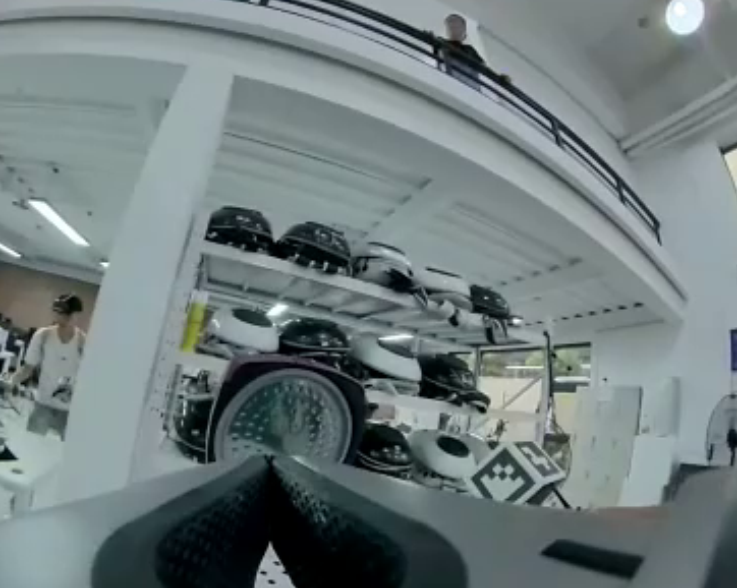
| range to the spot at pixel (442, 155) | 1.67 metres. |
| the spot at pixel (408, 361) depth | 1.37 metres. |
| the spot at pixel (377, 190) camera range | 2.44 metres. |
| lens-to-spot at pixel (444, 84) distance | 1.57 metres. |
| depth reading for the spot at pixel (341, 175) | 2.28 metres. |
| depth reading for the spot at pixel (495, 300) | 1.78 metres. |
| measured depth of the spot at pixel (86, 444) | 0.63 metres. |
